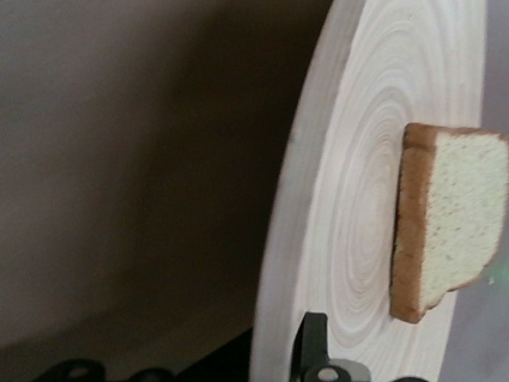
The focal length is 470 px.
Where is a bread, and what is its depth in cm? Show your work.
Location: (456, 170)
Edges: (444, 293), (459, 128)
Apparent size = sqrt((459 - 444)**2 + (293 - 128)**2) = 166 px
Physical size ~ 9.5 cm
Distance from the camera = focal length * physical size / apparent size = 470 * 9.5 / 166 = 26.9 cm
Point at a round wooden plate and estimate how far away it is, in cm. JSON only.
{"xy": [398, 60], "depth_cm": 20.5}
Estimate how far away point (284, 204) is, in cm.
11.4
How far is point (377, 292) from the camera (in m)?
0.234
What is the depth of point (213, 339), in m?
0.194
